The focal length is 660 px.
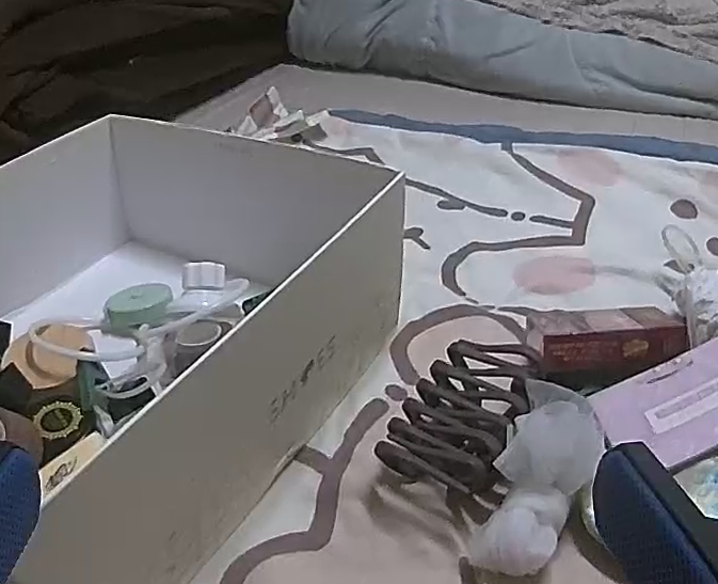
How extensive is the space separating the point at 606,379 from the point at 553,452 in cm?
9.0

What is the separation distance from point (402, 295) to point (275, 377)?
18.6 cm

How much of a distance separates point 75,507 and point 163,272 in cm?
32.2

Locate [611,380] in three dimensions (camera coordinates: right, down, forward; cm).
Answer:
(14.2, 5.0, 34.9)

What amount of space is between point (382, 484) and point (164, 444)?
0.409ft

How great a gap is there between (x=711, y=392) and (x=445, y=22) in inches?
27.84

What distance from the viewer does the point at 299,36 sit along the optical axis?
94.4 cm

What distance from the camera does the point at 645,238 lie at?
19.36 inches

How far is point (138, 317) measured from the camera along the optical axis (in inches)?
17.04

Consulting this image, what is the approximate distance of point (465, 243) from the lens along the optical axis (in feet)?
1.71

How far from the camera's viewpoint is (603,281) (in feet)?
1.50

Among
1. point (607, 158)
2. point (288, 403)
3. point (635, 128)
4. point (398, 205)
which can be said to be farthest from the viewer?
point (635, 128)

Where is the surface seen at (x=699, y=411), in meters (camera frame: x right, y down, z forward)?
(0.168, 0.060, 0.291)

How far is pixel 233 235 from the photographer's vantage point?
0.48m

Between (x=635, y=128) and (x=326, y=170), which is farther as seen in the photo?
(x=635, y=128)

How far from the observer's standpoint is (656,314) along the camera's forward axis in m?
0.38

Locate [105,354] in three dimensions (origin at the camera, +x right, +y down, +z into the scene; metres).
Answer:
(-0.154, 0.040, 0.381)

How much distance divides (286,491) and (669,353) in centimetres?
22.3

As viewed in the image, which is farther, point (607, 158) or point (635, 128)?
point (635, 128)

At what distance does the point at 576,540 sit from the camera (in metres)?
0.28

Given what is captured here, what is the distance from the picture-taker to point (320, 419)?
14.45 inches

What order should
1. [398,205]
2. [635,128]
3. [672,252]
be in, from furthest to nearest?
1. [635,128]
2. [672,252]
3. [398,205]

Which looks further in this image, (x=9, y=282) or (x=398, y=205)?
(x=9, y=282)
